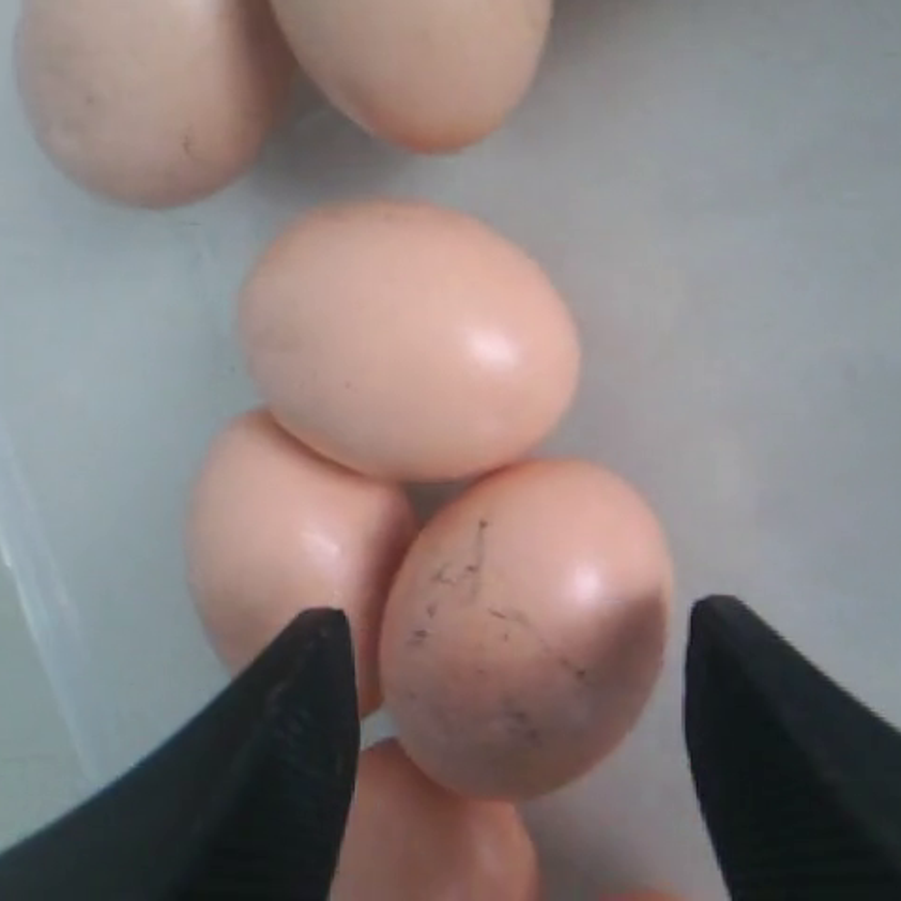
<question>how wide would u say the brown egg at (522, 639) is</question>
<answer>Roughly 4.1 centimetres</answer>
